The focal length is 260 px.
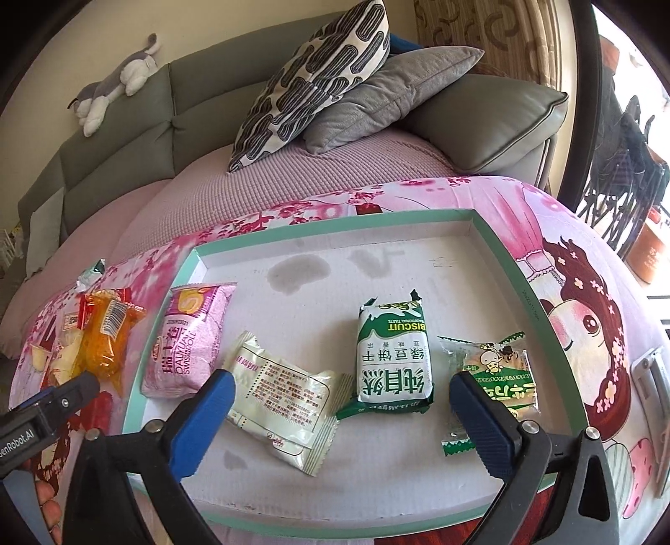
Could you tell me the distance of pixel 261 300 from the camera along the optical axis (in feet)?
0.70

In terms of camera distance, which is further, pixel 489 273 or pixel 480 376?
pixel 489 273

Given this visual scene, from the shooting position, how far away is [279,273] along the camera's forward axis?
0.23 meters

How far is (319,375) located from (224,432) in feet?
0.26

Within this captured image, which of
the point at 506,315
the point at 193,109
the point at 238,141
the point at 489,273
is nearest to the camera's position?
the point at 506,315

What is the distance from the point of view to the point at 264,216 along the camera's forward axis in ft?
0.99

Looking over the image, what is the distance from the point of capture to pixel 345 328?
0.19 metres

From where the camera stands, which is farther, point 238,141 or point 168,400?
point 238,141

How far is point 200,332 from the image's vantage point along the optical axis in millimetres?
166

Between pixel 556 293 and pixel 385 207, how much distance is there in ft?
0.67

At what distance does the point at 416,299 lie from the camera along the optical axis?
0.17m

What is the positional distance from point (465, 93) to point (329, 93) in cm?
25.4

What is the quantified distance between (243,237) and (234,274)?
0.126 ft

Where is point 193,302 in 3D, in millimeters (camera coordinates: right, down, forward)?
(-111, 5, 174)

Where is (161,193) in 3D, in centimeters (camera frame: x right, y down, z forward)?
(-46.7, -26.8, 51.8)

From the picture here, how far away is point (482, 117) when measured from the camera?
0.31 metres

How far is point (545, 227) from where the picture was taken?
0.23m

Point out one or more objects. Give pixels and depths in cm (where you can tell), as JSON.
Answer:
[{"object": "clear cracker packet", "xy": [499, 361]}, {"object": "green biscuit pack", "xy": [394, 361], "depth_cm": 13.5}, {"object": "pink Swiss roll bag", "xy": [188, 339], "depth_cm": 15.7}, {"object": "white packet", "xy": [284, 395], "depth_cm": 13.8}, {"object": "tray", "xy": [540, 310], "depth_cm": 13.8}]
